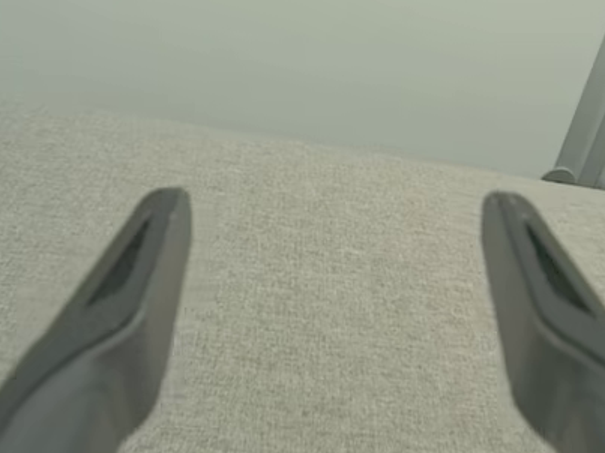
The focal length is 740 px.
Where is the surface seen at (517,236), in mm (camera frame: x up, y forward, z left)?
(-1, 95, -28)

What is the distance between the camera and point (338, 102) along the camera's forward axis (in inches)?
28.84

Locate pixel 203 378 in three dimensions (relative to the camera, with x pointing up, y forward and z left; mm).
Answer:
(-53, 262, 35)

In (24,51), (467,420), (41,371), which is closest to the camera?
(41,371)

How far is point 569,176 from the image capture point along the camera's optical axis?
774 millimetres

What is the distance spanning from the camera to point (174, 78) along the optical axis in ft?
2.371

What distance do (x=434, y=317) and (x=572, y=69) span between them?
48.6 centimetres

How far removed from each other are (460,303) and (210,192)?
0.434ft

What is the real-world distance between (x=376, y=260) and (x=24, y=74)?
52.3 centimetres

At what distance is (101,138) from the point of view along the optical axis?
40.5cm

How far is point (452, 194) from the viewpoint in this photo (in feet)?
1.375

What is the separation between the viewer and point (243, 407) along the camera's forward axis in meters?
0.255

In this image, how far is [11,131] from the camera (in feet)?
1.298

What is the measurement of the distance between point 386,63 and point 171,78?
0.698ft

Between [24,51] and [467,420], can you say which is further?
[24,51]

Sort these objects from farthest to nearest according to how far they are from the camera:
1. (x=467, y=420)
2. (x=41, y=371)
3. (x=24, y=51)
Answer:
(x=24, y=51)
(x=467, y=420)
(x=41, y=371)

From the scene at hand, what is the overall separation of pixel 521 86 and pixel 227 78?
0.291 metres

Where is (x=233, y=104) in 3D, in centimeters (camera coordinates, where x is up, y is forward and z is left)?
(12.5, 73.6, 6.9)

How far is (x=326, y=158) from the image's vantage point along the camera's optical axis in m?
0.432

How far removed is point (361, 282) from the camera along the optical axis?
0.321 metres

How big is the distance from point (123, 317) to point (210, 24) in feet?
2.121
